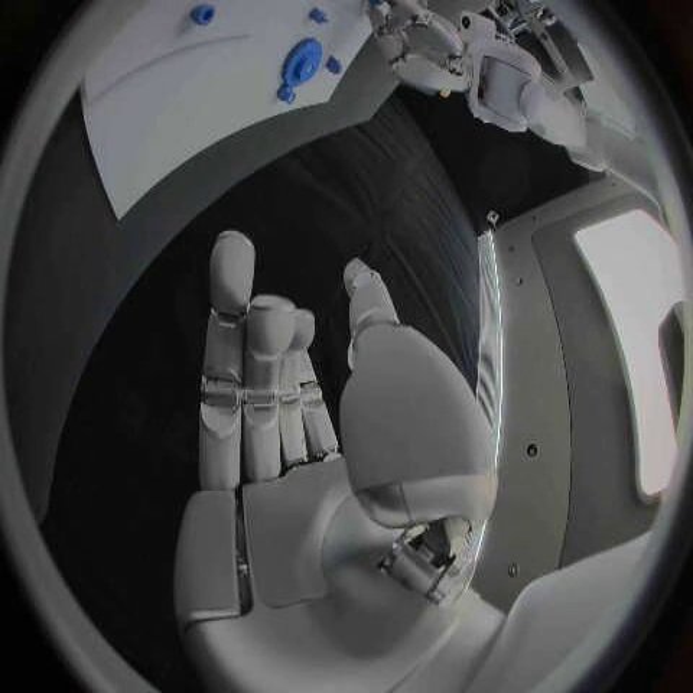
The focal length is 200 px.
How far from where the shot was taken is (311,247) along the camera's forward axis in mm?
665

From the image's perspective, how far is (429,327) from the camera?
1089mm

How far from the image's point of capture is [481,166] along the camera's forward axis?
171.5 cm

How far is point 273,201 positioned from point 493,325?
212.0 cm

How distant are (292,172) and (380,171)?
66.9 centimetres

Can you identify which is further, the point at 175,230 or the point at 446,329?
the point at 446,329

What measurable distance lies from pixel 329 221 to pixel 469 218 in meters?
2.67

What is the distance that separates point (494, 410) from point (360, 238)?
5.359ft

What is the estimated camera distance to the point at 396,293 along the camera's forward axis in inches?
36.89

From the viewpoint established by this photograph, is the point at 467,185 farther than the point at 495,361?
Yes

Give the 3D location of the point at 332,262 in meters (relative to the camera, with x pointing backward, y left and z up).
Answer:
(-0.719, 0.028, 0.257)

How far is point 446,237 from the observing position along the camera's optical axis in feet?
4.81

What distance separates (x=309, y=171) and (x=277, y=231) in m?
0.33

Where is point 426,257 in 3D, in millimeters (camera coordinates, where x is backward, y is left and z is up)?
(-1180, -581, 473)

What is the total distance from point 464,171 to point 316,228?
2603 millimetres

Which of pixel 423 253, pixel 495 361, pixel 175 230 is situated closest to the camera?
pixel 175 230

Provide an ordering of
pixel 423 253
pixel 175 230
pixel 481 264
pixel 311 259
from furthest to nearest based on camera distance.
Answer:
1. pixel 481 264
2. pixel 423 253
3. pixel 311 259
4. pixel 175 230

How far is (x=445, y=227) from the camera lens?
1.48 meters

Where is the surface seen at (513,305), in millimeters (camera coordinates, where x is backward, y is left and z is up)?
(-1611, -1901, 352)

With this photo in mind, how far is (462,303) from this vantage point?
1456 mm

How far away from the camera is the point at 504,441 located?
4.172 ft

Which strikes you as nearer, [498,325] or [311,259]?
[311,259]

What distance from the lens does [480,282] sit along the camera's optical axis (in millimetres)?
1890
